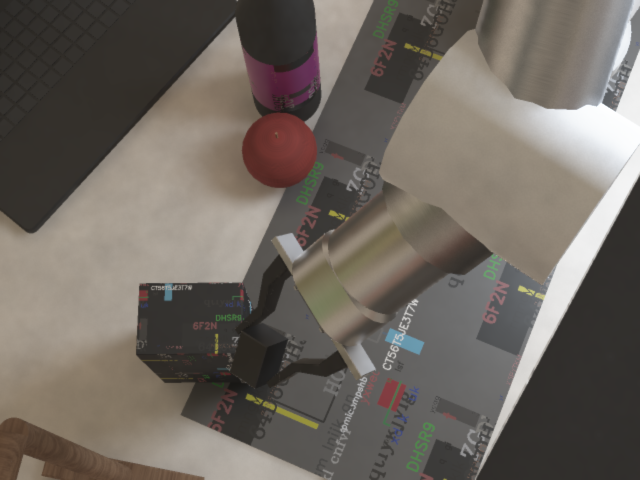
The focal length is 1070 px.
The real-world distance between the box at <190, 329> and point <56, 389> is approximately 0.224 m.
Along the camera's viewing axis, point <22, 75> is 1.197 m out.
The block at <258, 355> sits 0.776 m from the camera.
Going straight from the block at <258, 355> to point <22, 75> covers 0.576 m.
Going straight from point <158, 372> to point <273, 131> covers 0.270 m.
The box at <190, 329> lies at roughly 0.961 m from the camera.
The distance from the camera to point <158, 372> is 1.041 m.
